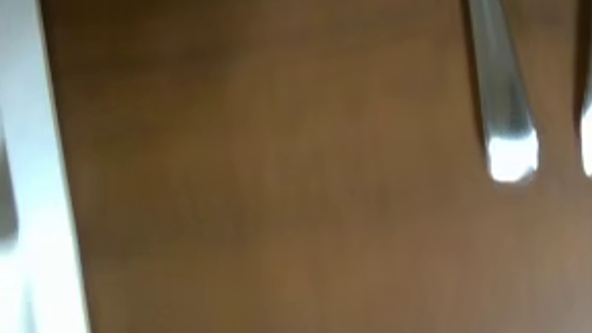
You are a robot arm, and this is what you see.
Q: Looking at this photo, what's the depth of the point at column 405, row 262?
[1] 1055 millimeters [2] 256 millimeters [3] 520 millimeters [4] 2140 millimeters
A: 2
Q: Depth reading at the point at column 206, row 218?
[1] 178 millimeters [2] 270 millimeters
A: 2
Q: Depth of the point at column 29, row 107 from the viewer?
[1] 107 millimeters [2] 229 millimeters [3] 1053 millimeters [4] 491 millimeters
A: 2
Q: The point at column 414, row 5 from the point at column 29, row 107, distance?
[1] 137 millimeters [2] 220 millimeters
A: 1
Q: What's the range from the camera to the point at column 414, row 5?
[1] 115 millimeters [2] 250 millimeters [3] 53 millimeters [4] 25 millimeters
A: 2
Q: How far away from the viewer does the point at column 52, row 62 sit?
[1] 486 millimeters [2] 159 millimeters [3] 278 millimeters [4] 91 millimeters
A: 3
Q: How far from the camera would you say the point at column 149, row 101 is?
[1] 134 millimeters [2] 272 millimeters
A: 2
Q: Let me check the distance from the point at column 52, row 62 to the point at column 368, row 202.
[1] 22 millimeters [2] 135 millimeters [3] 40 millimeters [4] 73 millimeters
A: 2
